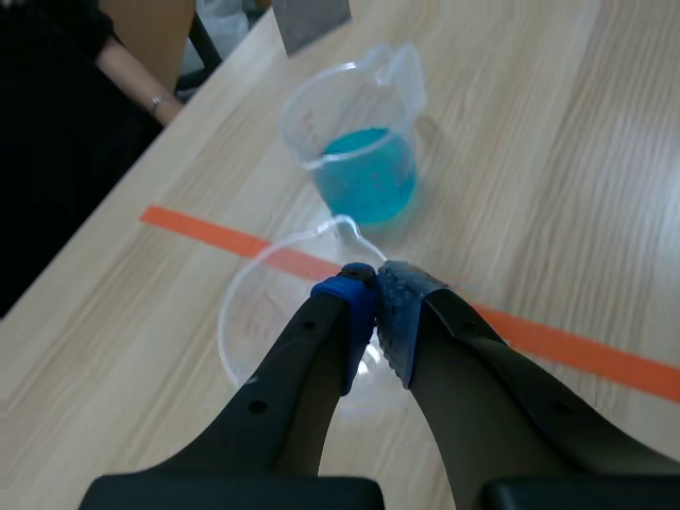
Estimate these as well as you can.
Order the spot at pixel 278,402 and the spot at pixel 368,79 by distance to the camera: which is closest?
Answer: the spot at pixel 278,402
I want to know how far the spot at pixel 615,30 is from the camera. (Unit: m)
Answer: 0.372 metres
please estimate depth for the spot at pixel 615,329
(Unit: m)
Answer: 0.242 metres
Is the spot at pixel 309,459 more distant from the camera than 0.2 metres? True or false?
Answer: false
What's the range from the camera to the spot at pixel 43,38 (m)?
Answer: 0.545 metres
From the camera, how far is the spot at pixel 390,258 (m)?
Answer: 0.307 metres
